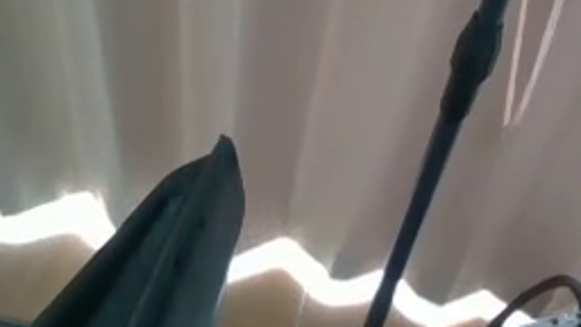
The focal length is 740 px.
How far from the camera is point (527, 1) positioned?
34.30 inches

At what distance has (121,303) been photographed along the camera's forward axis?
16.4 centimetres

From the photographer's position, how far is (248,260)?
1.34m

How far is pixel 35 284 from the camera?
4.288 feet

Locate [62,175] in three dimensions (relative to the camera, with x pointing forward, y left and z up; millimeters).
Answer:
(1304, 358, -24)

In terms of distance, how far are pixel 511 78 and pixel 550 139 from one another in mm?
133

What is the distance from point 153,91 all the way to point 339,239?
0.39 m

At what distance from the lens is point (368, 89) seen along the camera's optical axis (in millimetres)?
1027

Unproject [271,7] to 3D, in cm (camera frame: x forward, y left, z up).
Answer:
(95.9, 1.7, 19.4)

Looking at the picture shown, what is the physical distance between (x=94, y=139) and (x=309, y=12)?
42.8cm

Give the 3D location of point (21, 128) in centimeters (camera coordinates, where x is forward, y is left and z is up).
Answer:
(122.9, 39.4, 5.0)

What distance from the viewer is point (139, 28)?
104.2cm

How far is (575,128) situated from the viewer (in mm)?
999

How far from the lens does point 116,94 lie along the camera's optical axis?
1125 millimetres

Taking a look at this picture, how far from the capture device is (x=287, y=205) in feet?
4.16

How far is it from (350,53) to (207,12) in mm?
187
